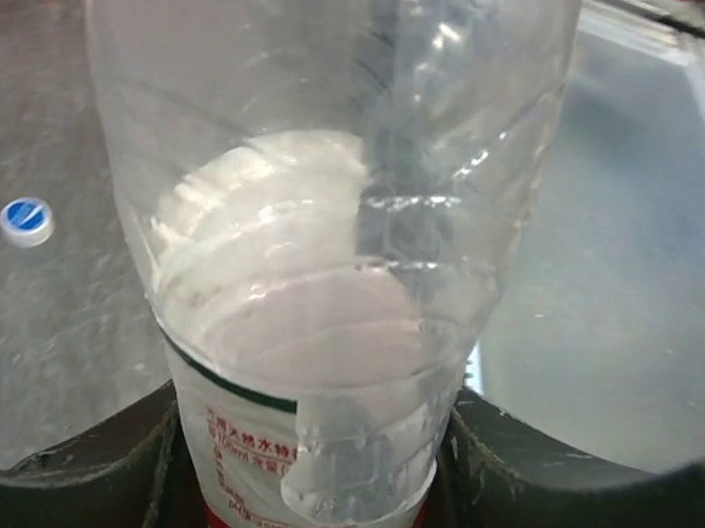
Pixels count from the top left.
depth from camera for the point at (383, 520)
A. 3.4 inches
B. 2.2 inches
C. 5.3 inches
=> A. 3.4 inches
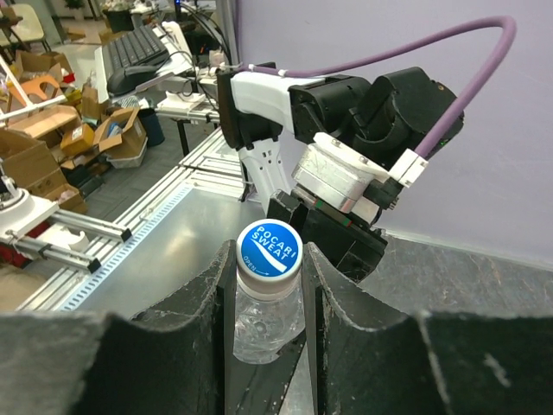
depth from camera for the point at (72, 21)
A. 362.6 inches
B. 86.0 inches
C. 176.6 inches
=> C. 176.6 inches
